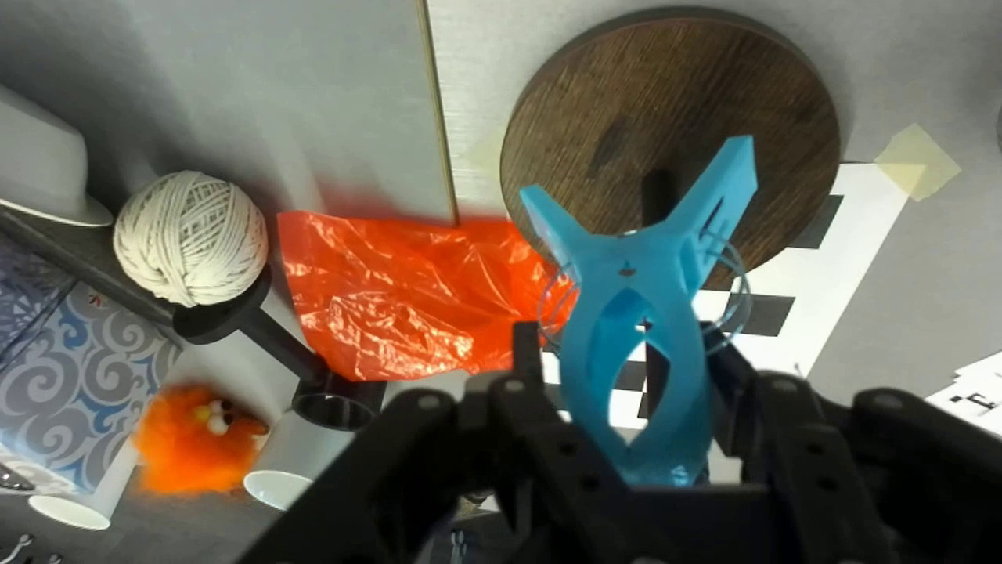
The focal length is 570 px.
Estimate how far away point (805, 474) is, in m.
0.090
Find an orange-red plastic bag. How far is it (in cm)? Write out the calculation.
Position in the image: (416, 291)
Edges: (292, 294), (538, 305)
Span in the image = √((538 − 292)² + (305 − 294)²) = 246 px
Physical span ≈ 16.1 cm
Depth = focal length × physical span / span in the image = 570 × 16.1 / 246 = 37.3 cm
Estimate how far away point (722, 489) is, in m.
0.097
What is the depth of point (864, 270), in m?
0.335
